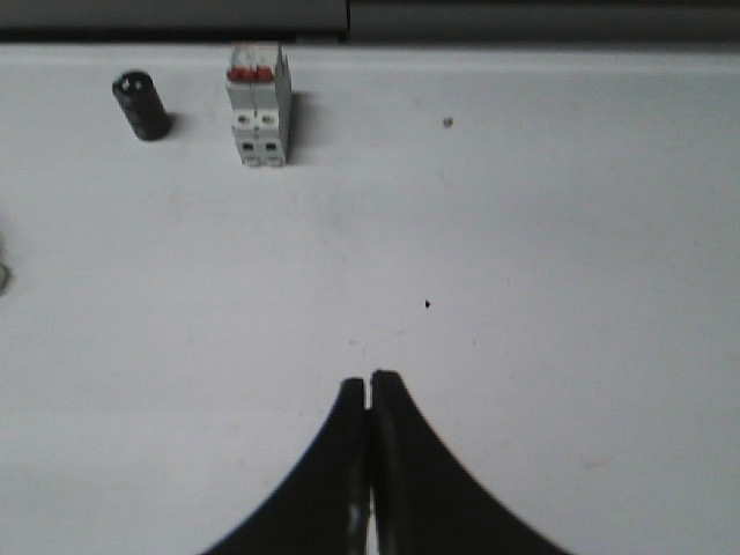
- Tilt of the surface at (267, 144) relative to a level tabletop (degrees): 89°
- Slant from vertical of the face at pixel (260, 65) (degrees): 80°
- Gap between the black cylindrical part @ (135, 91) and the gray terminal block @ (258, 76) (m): 0.064 meters
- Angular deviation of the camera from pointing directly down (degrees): 30°
